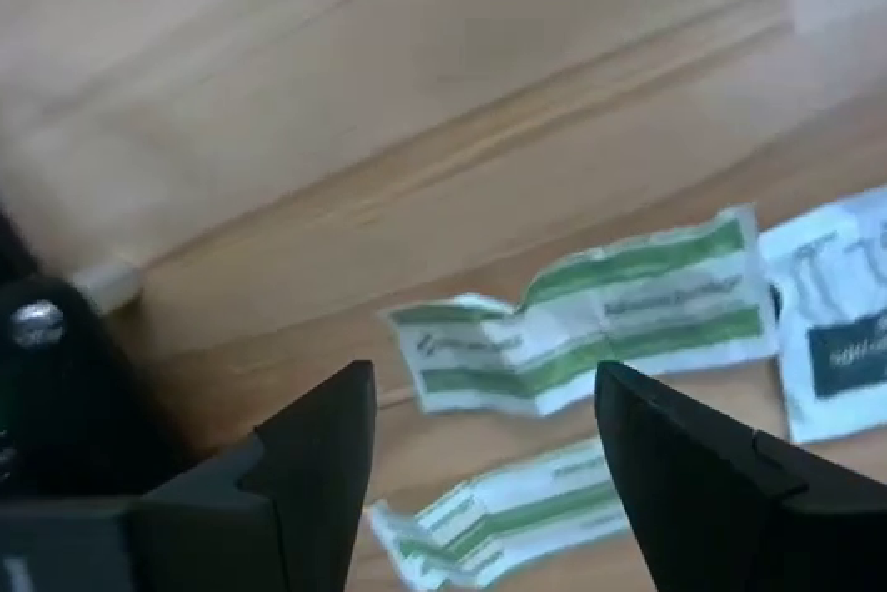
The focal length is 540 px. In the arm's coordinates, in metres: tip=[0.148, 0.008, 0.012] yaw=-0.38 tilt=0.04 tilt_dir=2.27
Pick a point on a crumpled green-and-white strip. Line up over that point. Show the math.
Crumpled green-and-white strip: at (587, 327)
Going straight down, the gripper lands at: (486, 352)
Error right in the image ≈ 0.022 m
Error up in the image ≈ 0.007 m
Image right, in the arm's axes = (cos(yaw), sin(yaw)) = (cos(-0.38), sin(-0.38)) = (0.929, -0.371)
Image up, in the arm's axes = (-sin(yaw), cos(yaw)) = (0.371, 0.929)
Move = error right × image right + error up × image up = 0.022 × (0.929, -0.371) + 0.007 × (0.371, 0.929) = (0.023, -0.002) m
Target = tip + move = (0.148, 0.008) + (0.023, -0.002) = (0.171, 0.006) m
Length of the move = √(0.023² + (-0.002)²) = 0.023 m
Lined up already (within 0.02 m)? 0.023 ≥ 0.02, so no
